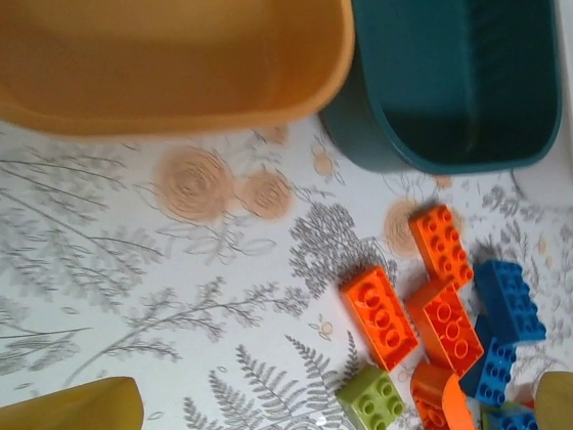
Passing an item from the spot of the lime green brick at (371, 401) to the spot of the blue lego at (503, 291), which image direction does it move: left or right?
Right.
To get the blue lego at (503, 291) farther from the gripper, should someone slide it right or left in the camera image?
Right.
